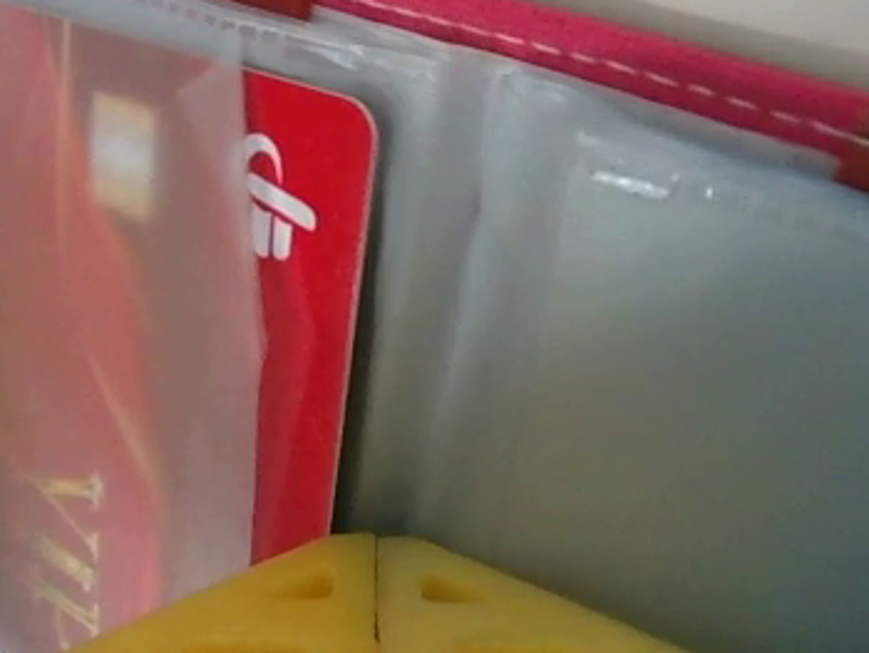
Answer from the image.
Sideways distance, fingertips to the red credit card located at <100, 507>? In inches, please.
Left by 1.2 in.

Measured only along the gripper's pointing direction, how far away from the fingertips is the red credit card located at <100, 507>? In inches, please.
0.6 in.

